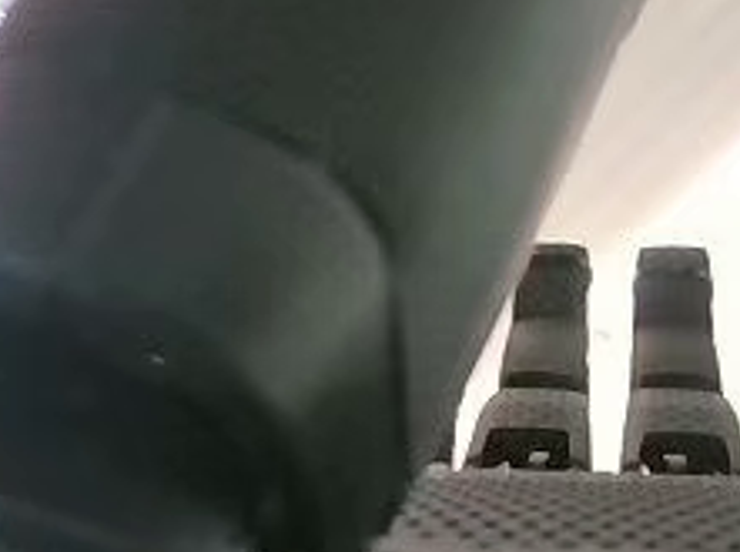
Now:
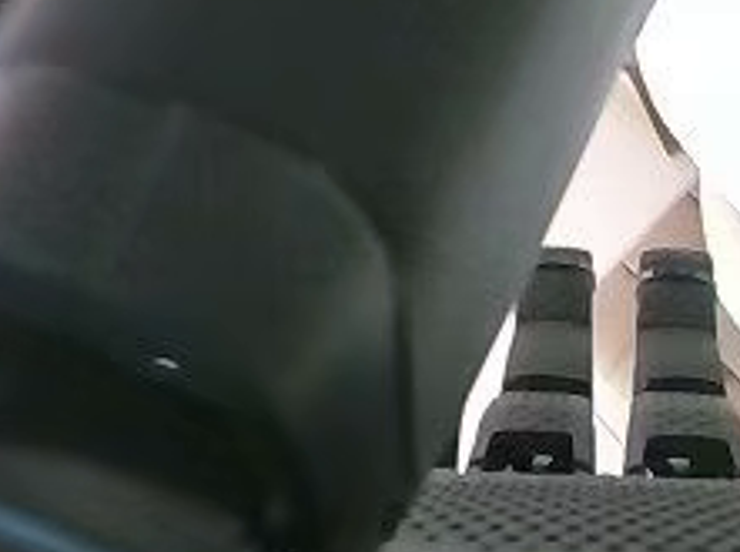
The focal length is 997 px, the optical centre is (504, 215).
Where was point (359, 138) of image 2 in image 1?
on the gripper
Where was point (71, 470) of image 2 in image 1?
on the gripper
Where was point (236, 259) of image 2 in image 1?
on the gripper
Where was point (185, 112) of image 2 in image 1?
on the gripper
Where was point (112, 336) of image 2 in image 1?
on the gripper
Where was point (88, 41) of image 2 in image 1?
on the gripper
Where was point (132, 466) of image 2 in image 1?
on the gripper
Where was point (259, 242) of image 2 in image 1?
on the gripper
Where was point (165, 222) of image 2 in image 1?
on the gripper
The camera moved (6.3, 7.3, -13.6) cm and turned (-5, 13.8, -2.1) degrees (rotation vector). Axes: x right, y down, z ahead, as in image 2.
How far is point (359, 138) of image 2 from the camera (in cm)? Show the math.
Match in image 1: it moves with the camera, so can't triangulate
Estimated depth ≈ 5.5 cm
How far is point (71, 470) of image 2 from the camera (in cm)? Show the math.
Match in image 1: it moves with the camera, so can't triangulate
Estimated depth ≈ 5.3 cm
